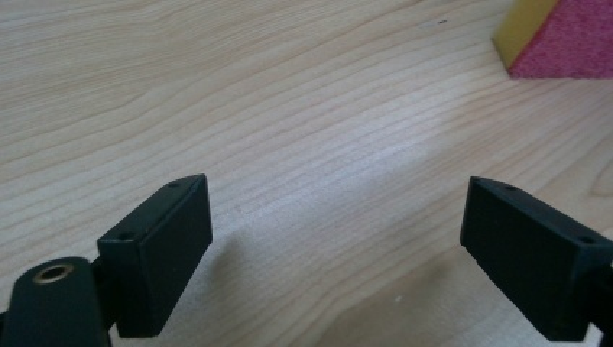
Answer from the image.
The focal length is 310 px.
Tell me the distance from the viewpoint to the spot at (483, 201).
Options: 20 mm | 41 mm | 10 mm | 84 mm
84 mm
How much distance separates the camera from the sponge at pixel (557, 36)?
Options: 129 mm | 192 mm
129 mm
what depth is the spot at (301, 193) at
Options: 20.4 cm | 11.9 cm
11.9 cm
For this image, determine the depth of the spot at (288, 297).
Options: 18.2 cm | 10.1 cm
10.1 cm
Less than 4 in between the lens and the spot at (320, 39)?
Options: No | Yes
No
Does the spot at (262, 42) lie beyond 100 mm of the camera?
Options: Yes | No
Yes
